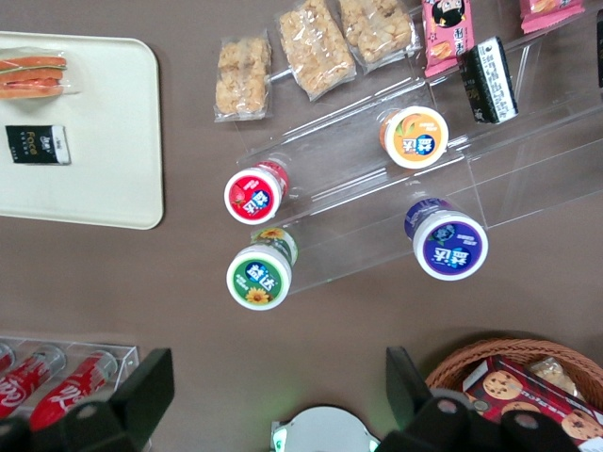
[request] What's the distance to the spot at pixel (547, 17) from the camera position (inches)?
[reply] approximately 15.1in
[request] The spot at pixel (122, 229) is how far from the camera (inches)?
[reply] approximately 22.1in
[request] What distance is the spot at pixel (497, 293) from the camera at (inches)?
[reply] approximately 20.7in
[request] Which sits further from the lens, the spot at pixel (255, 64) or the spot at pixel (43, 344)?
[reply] the spot at pixel (43, 344)
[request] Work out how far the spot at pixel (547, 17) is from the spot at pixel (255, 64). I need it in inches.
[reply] approximately 12.8in
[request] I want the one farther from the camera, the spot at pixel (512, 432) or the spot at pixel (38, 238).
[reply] the spot at pixel (38, 238)
